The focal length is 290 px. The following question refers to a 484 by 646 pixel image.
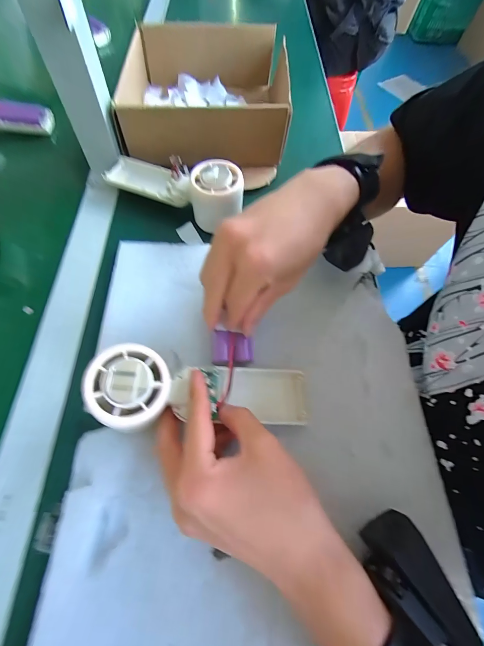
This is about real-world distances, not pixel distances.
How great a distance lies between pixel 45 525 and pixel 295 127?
662 mm

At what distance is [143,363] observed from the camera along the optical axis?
19.7 centimetres

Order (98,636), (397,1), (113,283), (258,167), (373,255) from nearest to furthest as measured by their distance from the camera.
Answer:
(98,636) → (113,283) → (373,255) → (258,167) → (397,1)

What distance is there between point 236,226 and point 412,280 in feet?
4.356

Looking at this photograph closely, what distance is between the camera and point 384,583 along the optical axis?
0.173m

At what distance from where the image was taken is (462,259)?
0.231 m

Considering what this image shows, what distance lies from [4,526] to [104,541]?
7.7cm

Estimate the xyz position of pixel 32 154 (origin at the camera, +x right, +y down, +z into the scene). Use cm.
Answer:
(-34.4, -27.5, 44.1)

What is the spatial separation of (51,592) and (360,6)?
1.437 m

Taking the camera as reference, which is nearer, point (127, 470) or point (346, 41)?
point (127, 470)

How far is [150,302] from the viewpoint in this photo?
0.922 feet

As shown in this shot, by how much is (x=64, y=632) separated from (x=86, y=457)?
98mm

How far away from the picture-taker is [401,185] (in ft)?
1.055

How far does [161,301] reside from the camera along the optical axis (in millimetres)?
282

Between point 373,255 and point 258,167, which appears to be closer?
point 373,255

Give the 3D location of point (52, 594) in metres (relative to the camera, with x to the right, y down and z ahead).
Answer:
(-0.124, 0.176, 0.180)

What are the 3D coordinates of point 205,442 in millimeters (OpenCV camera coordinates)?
(-23, 73, 174)

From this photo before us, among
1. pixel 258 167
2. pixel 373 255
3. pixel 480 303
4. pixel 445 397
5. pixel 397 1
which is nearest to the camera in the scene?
pixel 480 303

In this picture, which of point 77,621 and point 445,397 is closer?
point 77,621

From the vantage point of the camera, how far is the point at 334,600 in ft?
0.480

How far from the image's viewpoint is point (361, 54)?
101.3 cm

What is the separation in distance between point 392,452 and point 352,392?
52 mm

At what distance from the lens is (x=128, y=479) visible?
21.0 cm
